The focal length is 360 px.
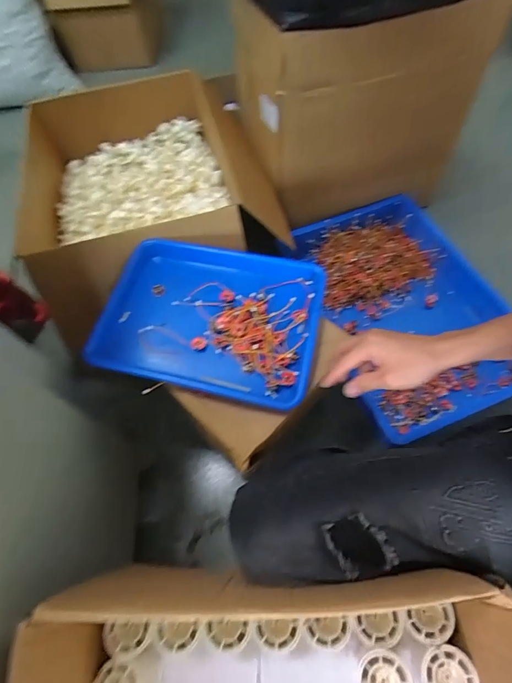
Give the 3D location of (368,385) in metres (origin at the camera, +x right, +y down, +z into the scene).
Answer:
(0.134, 0.053, 0.431)

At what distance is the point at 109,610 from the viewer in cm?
32.2

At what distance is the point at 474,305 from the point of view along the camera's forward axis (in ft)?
3.145

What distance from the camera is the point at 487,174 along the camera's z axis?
1426mm

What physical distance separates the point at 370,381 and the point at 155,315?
35.6 cm

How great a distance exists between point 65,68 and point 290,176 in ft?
4.463

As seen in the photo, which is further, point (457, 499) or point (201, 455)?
point (201, 455)

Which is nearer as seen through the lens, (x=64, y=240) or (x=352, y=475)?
(x=352, y=475)

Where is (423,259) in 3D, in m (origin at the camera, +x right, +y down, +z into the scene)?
(0.461, -0.225, 0.997)

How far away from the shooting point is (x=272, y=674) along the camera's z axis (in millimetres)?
422

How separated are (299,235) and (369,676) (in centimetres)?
89.5

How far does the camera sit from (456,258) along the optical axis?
952mm

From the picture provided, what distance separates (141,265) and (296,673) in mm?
613

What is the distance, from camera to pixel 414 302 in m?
0.950

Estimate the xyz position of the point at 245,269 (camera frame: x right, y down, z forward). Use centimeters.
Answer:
(-1.7, -12.3, 62.1)

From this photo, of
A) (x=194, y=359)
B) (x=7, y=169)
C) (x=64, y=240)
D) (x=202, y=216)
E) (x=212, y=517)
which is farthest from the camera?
(x=7, y=169)

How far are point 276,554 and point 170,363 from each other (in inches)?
11.73

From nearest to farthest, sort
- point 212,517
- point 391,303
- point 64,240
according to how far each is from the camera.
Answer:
point 212,517
point 64,240
point 391,303

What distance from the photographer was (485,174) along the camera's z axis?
1.430 metres

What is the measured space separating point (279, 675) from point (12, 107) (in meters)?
2.132

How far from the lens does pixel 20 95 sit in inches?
60.81

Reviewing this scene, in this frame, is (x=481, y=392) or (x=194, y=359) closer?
(x=194, y=359)

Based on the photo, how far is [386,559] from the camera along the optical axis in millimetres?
374
